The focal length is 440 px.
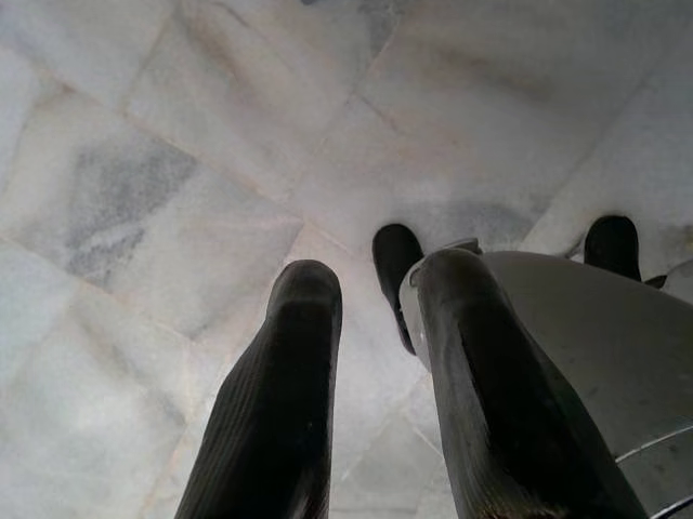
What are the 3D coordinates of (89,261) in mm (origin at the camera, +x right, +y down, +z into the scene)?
(-387, 4, 652)

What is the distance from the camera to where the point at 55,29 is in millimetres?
622

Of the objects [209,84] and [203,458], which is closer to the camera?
[203,458]

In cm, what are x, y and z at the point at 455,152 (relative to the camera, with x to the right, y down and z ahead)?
(14.6, -14.7, 61.6)

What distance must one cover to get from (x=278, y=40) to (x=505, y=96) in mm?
327

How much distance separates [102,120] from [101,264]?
8.21 inches

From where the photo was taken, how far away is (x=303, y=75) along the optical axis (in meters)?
0.615

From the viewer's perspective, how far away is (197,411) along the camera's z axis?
2.202ft

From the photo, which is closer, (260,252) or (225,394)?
(225,394)

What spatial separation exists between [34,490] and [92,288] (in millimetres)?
342

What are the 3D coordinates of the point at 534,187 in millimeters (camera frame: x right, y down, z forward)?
(257, -99, 616)

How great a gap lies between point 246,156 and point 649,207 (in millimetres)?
570

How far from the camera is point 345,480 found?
0.669 meters

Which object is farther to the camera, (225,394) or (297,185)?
(297,185)

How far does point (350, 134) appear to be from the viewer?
0.620 metres

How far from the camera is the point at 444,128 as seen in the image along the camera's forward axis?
61.8cm

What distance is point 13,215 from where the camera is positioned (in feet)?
2.133

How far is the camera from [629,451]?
0.102 metres

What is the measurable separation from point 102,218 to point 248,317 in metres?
0.258

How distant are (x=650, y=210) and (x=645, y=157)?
7.4 centimetres

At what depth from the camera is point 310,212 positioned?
2.062 feet
